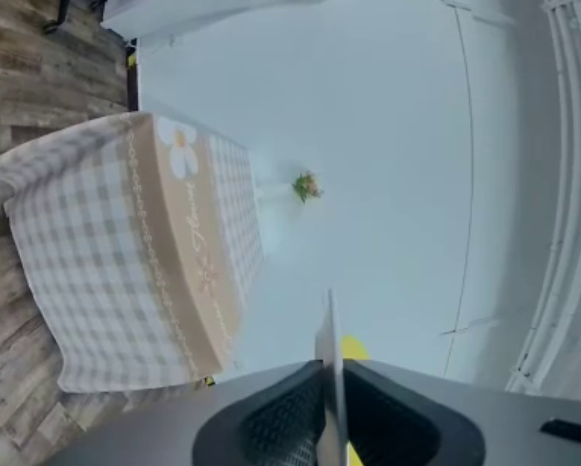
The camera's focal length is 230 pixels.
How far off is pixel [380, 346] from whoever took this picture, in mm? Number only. 1312
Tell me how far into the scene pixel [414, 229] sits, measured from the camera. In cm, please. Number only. 113.5
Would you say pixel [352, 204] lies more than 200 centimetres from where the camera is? Nope
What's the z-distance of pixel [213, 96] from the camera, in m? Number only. 1.057
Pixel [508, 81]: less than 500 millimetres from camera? Nope
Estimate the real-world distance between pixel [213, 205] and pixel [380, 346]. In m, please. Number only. 1.329
